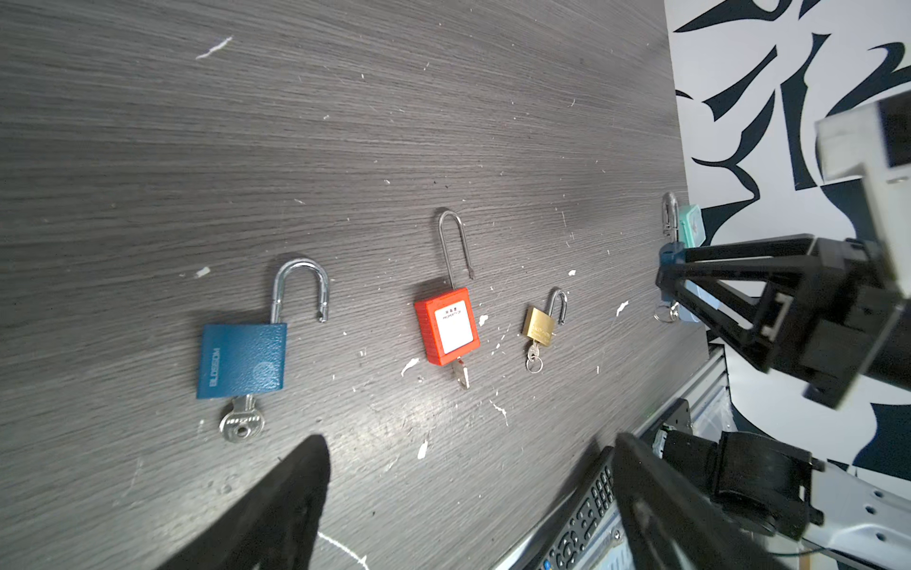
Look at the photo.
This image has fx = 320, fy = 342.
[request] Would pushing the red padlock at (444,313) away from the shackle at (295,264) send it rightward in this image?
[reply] yes
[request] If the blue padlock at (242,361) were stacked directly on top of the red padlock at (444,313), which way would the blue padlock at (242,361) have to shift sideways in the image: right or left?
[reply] right
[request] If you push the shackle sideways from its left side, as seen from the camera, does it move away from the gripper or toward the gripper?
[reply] toward the gripper
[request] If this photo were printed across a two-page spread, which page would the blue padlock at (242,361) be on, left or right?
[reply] left
